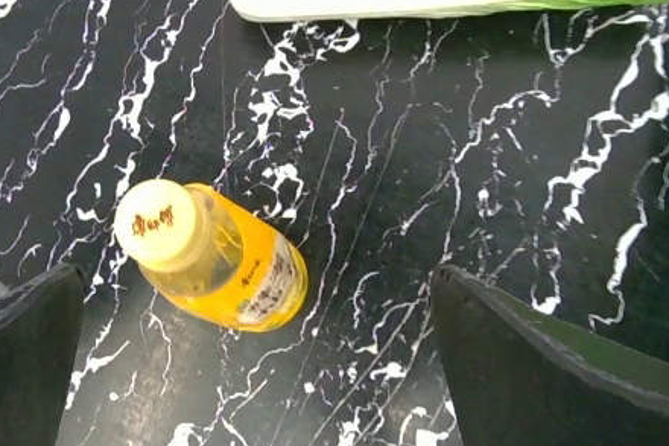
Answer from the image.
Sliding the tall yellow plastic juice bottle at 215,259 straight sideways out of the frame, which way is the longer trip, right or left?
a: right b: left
a
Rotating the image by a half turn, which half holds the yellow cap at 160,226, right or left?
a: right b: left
a
